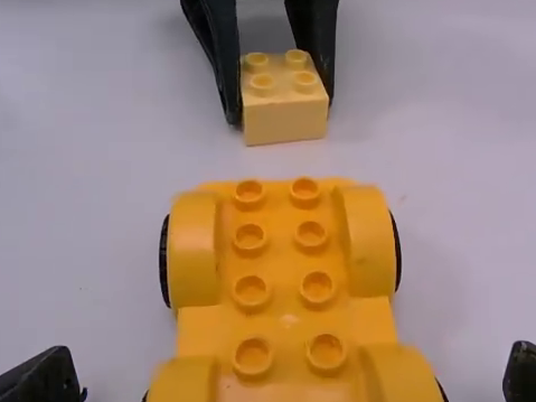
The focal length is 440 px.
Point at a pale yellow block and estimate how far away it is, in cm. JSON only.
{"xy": [285, 101], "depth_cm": 16.2}
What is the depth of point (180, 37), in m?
0.232
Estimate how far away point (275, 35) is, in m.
0.234
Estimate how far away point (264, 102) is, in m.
0.161
